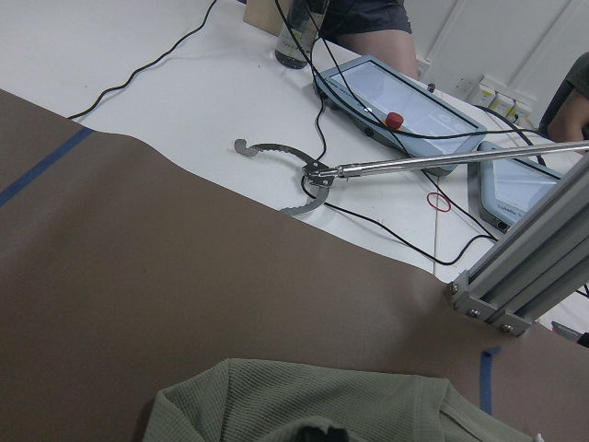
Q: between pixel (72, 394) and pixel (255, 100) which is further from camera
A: Pixel (255, 100).
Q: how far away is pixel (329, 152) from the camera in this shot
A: About 67.0 centimetres.
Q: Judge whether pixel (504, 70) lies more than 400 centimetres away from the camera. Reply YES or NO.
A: NO.
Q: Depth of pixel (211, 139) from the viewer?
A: About 60.0 centimetres.
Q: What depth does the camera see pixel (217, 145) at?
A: About 59.5 centimetres.
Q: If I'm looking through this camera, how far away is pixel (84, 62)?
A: About 62.7 centimetres.
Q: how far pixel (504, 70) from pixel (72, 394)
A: About 230.9 centimetres.
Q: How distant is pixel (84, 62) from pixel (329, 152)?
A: About 38.7 centimetres.
